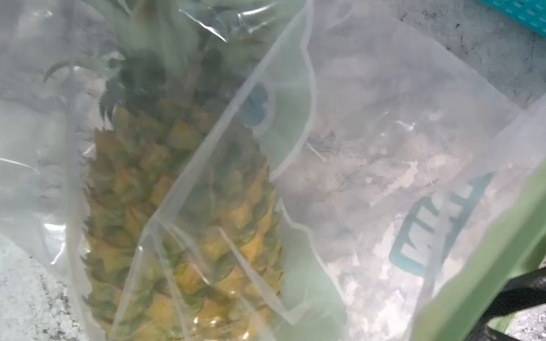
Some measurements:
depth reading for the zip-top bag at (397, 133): 239 mm
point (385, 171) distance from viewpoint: 241 mm
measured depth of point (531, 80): 231 mm
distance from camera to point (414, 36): 244 mm
